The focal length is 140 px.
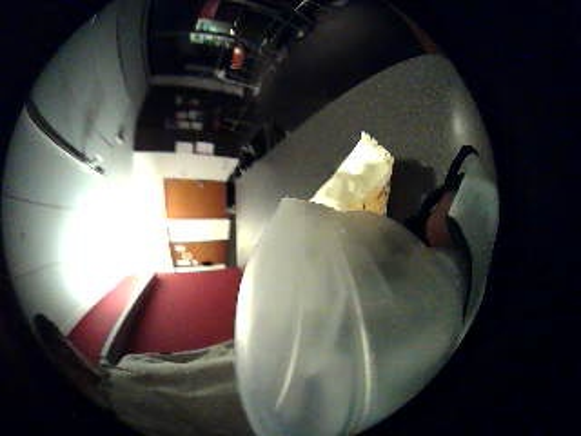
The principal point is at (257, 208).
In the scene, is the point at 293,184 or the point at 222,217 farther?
the point at 222,217

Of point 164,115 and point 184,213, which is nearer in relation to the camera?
point 164,115

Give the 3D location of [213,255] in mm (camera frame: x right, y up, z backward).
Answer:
(-1397, -1476, -4197)

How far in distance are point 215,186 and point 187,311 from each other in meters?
2.766

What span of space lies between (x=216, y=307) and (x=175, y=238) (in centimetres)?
260.8

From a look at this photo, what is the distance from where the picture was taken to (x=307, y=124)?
34.3cm

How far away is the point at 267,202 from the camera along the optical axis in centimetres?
59.0

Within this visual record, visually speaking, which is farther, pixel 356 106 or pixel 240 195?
pixel 240 195

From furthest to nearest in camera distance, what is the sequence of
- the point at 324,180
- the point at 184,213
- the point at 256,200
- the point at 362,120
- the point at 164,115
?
the point at 184,213 → the point at 164,115 → the point at 256,200 → the point at 324,180 → the point at 362,120

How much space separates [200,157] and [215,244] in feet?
8.291

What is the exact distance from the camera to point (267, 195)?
0.582m

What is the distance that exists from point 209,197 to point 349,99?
11.760 feet

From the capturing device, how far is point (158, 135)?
8.137 ft

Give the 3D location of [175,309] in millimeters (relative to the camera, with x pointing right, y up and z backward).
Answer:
(-1080, -1330, -1407)

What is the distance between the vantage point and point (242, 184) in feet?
2.813

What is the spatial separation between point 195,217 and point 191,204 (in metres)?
0.373

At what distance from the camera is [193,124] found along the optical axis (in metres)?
2.667

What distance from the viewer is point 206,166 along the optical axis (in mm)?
3093

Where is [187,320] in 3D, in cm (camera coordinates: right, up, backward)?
(-83.1, -134.1, -126.9)

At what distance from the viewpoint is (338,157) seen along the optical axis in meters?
0.275

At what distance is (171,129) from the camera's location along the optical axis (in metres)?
2.548

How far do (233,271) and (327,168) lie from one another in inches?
119.18

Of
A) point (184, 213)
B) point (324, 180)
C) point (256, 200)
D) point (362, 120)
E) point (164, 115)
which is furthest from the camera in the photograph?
point (184, 213)
